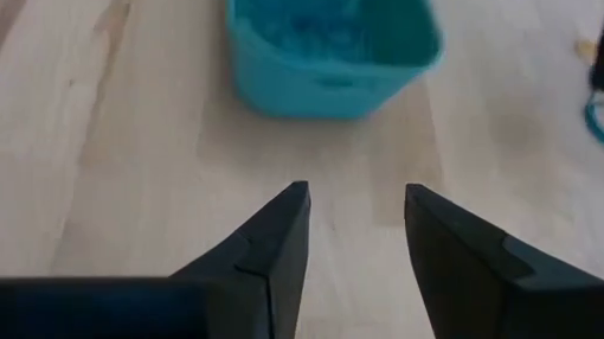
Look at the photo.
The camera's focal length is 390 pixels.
Operator here: in the gripper camera, should I jog up or down to aim at the teal basket at column 291, row 87?
up
Does the TCP fall short of the teal basket at column 291, row 87 after 3 centimetres along its heading? Yes or no?
yes
Relative to the hand, does the teal basket at column 291, row 87 fall on the left or right?
left
